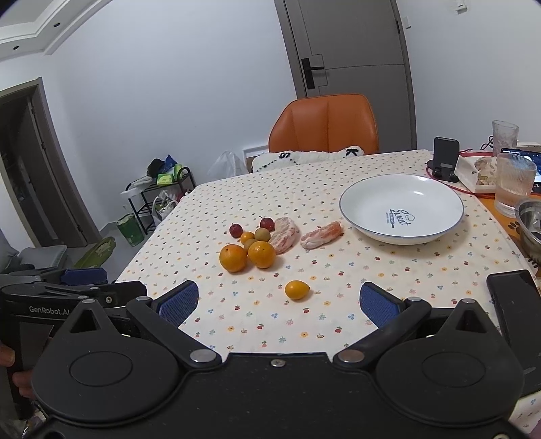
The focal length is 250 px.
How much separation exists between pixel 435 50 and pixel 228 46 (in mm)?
1395

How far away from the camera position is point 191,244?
1.508ft

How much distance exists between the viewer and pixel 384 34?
1.308 meters

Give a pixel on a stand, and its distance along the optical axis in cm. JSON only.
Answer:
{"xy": [445, 156], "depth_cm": 46.4}

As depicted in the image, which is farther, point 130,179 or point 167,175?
point 130,179

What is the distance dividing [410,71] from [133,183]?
2430 millimetres

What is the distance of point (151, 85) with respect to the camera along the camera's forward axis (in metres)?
1.652

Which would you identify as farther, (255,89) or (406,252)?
(255,89)

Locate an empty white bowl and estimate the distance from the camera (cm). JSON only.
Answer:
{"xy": [401, 208], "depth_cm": 39.9}

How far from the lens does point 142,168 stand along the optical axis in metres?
2.057

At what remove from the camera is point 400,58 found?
1389 millimetres

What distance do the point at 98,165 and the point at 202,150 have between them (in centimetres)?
124.0

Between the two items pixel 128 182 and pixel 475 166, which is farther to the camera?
pixel 128 182

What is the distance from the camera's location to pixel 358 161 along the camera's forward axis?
64.0 cm

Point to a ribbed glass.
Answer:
[514,184]

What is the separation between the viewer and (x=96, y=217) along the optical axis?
2.315m

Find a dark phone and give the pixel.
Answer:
[514,304]

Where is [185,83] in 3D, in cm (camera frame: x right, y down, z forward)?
(-71.7, -108.3, 164.6)

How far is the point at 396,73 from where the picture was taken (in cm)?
145.4

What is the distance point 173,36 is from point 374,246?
2065mm

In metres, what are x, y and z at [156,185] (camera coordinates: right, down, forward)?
(-1.005, -0.311, 1.896)
